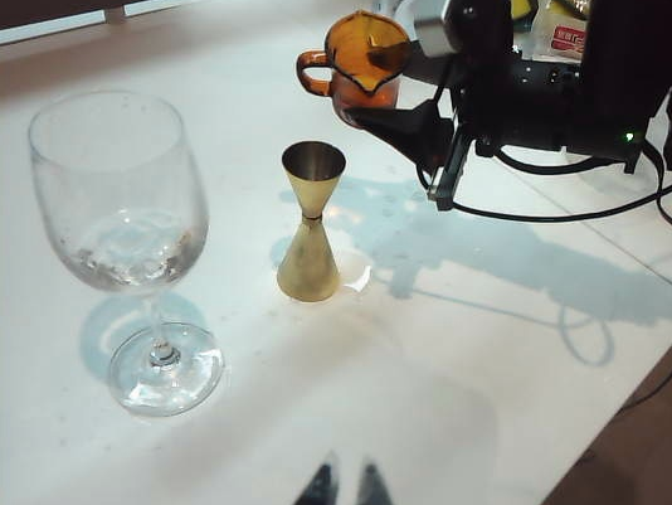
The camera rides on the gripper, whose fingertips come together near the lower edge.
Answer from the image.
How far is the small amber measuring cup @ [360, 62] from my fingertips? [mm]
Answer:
344mm
